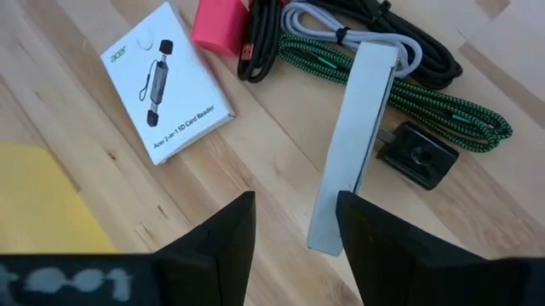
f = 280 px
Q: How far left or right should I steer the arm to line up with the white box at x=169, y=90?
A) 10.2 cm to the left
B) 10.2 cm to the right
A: A
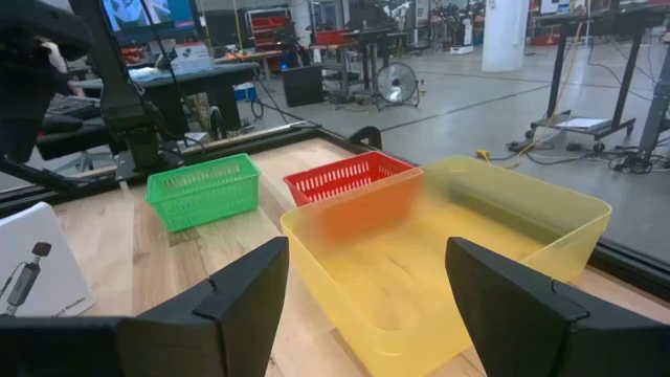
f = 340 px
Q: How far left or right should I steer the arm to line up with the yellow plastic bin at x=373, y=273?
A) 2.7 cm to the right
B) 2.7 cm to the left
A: A
